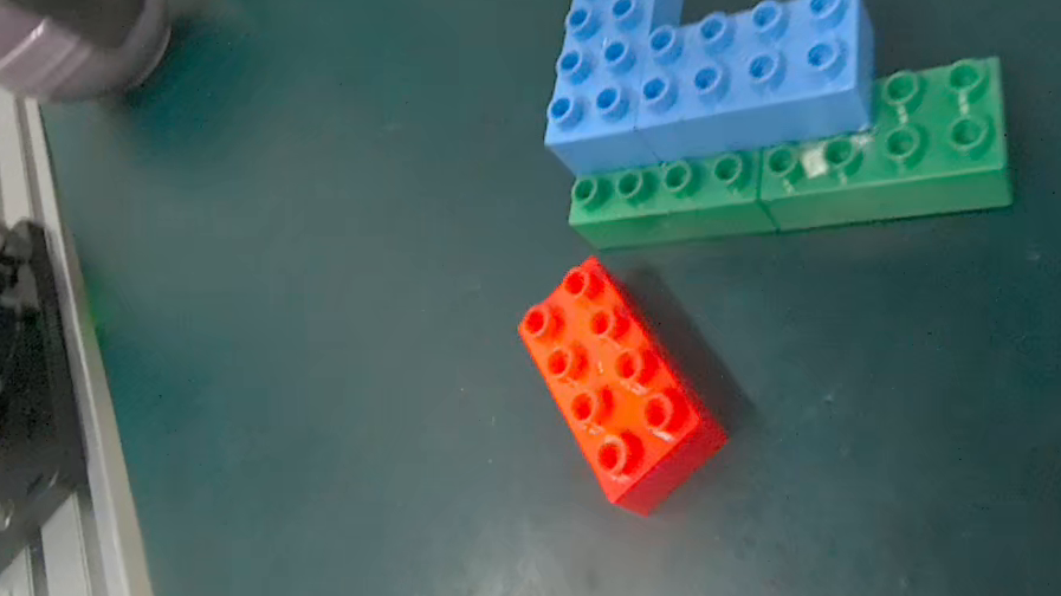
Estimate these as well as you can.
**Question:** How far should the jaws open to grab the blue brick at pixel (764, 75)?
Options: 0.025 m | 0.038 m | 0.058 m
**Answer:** 0.038 m

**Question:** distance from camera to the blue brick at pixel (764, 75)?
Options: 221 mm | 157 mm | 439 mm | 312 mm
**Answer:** 221 mm

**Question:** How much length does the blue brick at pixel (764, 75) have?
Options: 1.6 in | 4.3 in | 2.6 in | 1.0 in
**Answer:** 2.6 in

